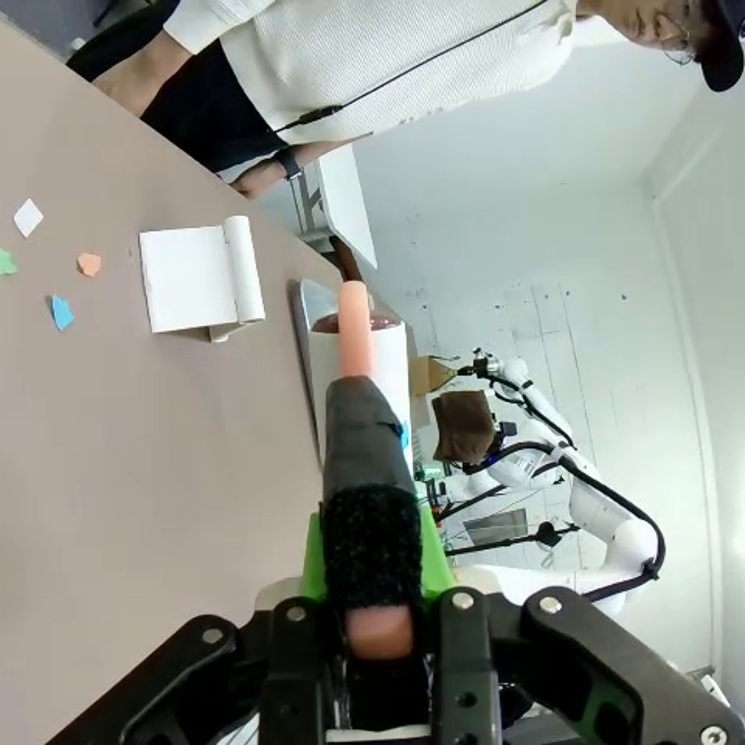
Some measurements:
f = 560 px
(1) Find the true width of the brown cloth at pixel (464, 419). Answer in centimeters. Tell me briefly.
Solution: Width-wise, the brown cloth at pixel (464, 419) comes in at 11.7 cm.
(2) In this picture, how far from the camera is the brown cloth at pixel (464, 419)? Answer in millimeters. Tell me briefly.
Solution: From the lens, the brown cloth at pixel (464, 419) is about 1151 mm away.
